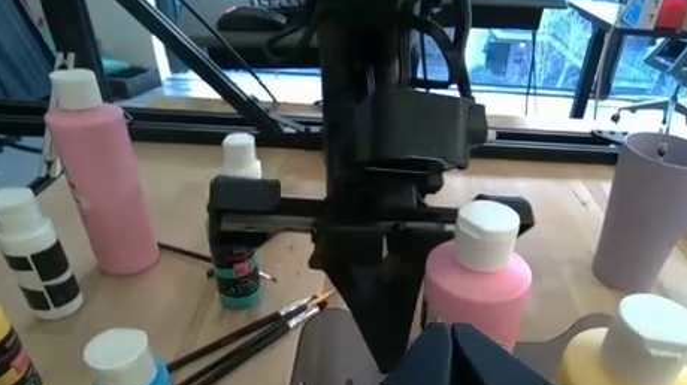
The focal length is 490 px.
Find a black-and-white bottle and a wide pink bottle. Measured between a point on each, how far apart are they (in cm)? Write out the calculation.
Black-and-white bottle: pixel (27, 236), depth ≈ 32.9 cm
Wide pink bottle: pixel (87, 121), depth ≈ 34.2 cm
Offset across the image ≈ 8.9 cm
Depth offset = 34.2 - 32.9 = 1.3 cm
Distance = √(offset across the image² + depth offset²) = √(8.9² + 1.3²) = 9.0 cm
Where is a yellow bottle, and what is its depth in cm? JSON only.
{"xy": [625, 373], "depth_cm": 16.5}
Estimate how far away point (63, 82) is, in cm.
33.2
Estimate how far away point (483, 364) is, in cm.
8.1
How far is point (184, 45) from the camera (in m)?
0.57
